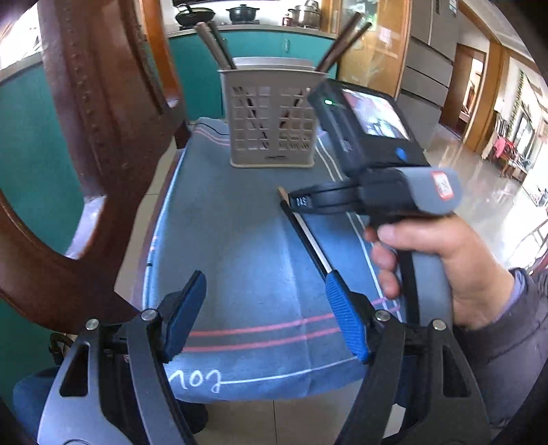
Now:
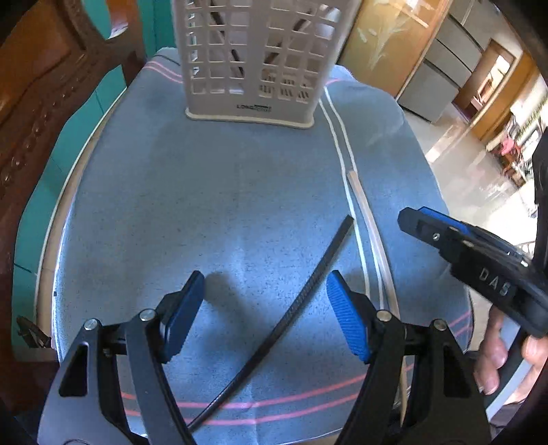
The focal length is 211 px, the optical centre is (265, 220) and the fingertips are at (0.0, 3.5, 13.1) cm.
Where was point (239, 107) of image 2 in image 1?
[267, 158]
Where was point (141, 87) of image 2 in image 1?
[195, 147]
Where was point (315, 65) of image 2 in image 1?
[309, 125]
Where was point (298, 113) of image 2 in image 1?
[303, 158]
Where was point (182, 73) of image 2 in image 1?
[230, 136]
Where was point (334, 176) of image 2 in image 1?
[333, 199]
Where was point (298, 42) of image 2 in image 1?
[297, 113]
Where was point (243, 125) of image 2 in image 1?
[270, 169]
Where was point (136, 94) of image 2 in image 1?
[192, 153]
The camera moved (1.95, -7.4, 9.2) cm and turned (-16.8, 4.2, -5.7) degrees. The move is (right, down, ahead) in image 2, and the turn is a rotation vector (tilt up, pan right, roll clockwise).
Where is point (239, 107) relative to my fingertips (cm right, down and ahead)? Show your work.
Match in image 1: (267, 158)
Lens distortion: too large to triangulate
Depth: about 18.2 cm
Right of the camera: about -2.5 cm
Down from the camera: about -10.9 cm
Offset = (right, down, depth) - fingertips = (-2.5, -10.9, 18.2) - (0.0, 3.5, 13.1) = (-2.5, -14.4, 5.1) cm
Between the fingers? no
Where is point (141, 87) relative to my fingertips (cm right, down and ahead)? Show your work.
Match in image 1: (195, 147)
Lens distortion: too large to triangulate
Depth: about 16.8 cm
Right of the camera: about -13.6 cm
Down from the camera: about -14.8 cm
Offset = (right, down, depth) - fingertips = (-13.6, -14.8, 16.8) - (0.0, 3.5, 13.1) = (-13.6, -18.3, 3.7) cm
Between the fingers? no
